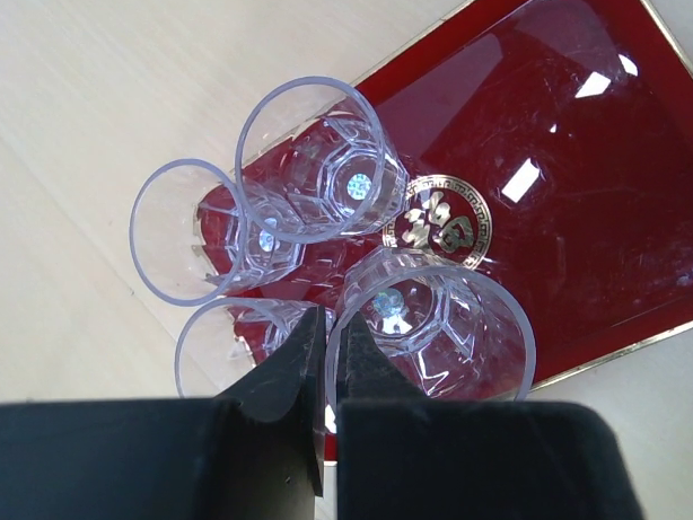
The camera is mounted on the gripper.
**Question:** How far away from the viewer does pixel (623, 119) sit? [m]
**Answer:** 0.190 m.

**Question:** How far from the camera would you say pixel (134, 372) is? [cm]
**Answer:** 30.0 cm.

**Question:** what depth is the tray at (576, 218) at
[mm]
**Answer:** 197 mm.

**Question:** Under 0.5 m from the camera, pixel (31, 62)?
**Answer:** Yes.

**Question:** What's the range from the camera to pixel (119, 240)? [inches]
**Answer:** 12.1 in.

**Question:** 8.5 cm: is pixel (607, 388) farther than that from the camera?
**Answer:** Yes.

